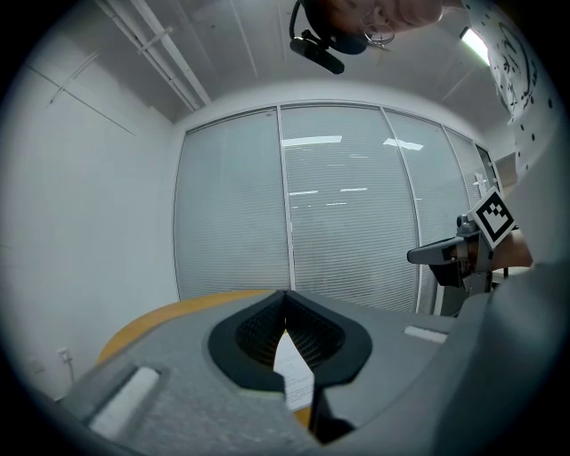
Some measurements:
Operator: What's the range from the camera to point (332,183)?
Robot: 39.4in.
Operator: For this image, determine the depth of point (256,222).
Robot: 40.3in.
Operator: Point (362,124) to point (239,228), how far?
Robot: 60.5in.
Operator: Give me the depth of point (362,124).
Robot: 40.9in.
Operator: how far point (299,205) from point (332,183)
Robot: 12.5in.
Operator: Quick sanity check: point (355,222) more than 28in out from the camera? Answer yes or no.
Robot: Yes.
Operator: What is the depth value of point (299,205)?
Robot: 39.5in.
Operator: Point (239,228) is how far from the camera?
Robot: 40.6in.
